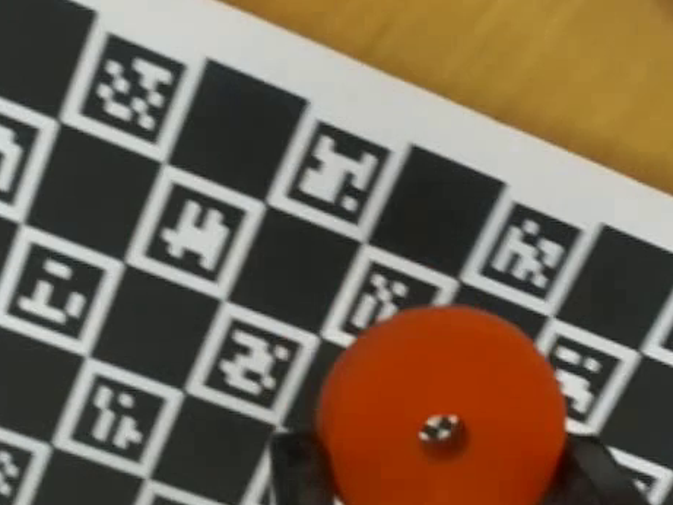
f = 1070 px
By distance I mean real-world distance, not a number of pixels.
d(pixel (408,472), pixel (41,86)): 9.2 cm
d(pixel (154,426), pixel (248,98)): 6.6 cm
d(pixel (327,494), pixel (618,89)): 10.3 cm
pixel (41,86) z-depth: 18.7 cm
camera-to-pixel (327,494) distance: 14.4 cm
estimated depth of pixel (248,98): 19.2 cm
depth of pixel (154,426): 20.5 cm
